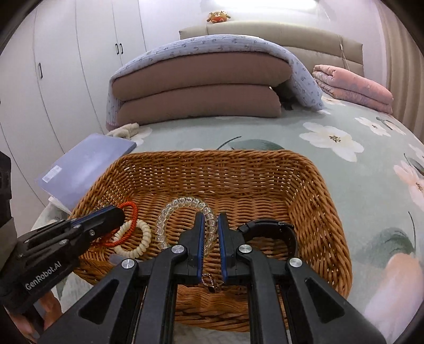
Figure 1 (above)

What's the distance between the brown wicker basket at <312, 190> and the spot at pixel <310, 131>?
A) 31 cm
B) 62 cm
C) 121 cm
A) 31 cm
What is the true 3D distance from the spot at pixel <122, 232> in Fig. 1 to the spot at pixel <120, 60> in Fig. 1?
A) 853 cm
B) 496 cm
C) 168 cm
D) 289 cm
C) 168 cm
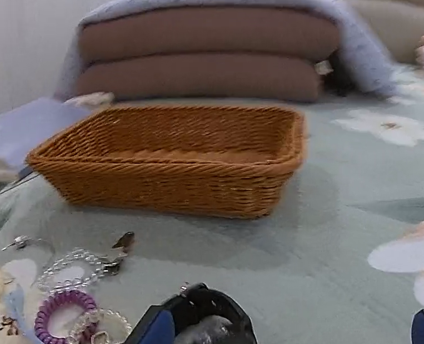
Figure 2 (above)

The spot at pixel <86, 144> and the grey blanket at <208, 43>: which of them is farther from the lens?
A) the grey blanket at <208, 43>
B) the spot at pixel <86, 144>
A) the grey blanket at <208, 43>
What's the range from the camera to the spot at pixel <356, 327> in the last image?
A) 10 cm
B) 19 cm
B) 19 cm
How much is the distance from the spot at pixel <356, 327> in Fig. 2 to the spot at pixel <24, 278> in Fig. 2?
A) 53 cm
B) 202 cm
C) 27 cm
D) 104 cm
C) 27 cm
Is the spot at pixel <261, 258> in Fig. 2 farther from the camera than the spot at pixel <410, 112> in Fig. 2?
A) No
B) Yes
A) No
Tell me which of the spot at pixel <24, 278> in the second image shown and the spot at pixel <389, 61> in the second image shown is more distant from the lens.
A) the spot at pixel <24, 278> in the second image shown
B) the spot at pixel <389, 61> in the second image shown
B) the spot at pixel <389, 61> in the second image shown
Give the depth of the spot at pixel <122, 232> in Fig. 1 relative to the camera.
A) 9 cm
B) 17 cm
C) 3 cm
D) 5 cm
B) 17 cm
